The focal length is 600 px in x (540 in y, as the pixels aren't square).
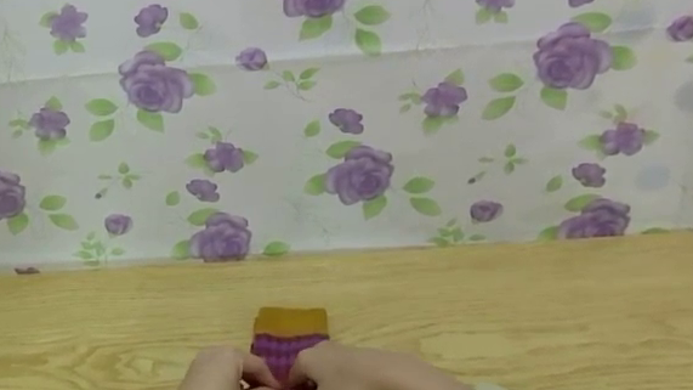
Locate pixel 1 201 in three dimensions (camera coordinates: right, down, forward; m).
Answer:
(-0.426, 0.016, 0.681)

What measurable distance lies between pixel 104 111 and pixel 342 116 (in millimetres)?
279

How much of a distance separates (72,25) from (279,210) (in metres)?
0.35

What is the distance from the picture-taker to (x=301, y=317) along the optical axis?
0.68 m

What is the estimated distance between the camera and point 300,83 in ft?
2.21

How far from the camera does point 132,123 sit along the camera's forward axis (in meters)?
0.66

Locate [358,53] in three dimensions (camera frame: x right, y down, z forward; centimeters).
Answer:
(1.5, -17.2, 66.4)

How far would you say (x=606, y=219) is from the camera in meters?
0.85

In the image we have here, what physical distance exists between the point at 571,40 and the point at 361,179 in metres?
0.28

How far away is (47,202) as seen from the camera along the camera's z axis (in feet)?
2.29

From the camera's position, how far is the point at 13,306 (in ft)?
2.31

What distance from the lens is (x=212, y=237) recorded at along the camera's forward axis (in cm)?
76.9

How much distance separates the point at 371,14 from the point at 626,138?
0.35 meters

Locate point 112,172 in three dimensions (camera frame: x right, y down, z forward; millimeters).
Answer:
(-282, -26, 696)

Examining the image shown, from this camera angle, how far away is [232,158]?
2.352 feet

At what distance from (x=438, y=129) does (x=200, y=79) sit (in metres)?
0.28

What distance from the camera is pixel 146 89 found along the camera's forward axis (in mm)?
640
